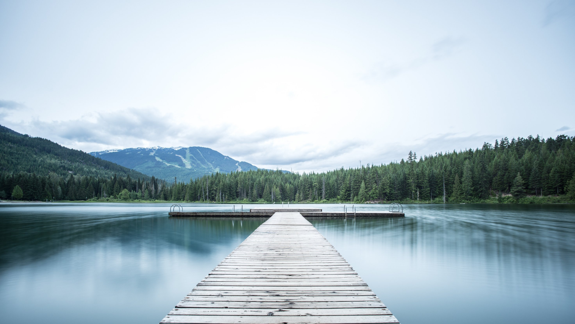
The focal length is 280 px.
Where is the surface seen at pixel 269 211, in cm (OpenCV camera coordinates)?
(-194, 519, 2927)

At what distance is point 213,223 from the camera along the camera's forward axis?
947 inches

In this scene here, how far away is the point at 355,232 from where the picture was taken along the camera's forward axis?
18.2 meters

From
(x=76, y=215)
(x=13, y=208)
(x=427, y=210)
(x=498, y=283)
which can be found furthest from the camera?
(x=13, y=208)

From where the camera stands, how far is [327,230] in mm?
19172

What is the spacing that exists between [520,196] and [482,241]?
6483 cm

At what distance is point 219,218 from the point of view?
27.6 m

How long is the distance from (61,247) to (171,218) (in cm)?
1436

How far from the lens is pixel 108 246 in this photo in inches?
568

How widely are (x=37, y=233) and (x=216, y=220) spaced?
1260 cm

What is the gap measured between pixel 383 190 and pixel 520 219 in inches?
1890

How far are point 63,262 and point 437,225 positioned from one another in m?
24.0

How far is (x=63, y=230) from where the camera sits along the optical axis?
65.2 feet

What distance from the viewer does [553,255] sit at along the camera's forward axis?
11969 millimetres

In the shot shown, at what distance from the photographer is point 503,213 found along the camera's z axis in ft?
114

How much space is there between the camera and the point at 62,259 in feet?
38.1

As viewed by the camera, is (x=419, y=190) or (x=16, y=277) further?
(x=419, y=190)

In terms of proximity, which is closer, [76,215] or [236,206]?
[76,215]

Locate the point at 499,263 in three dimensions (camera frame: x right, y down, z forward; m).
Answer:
(8.09, 3.86, 10.61)

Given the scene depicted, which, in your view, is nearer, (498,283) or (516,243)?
(498,283)

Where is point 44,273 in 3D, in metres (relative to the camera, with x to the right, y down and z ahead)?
(-8.45, 3.87, 9.64)

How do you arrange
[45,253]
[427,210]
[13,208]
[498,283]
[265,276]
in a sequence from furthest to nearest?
1. [13,208]
2. [427,210]
3. [45,253]
4. [498,283]
5. [265,276]

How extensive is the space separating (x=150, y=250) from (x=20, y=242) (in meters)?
8.03
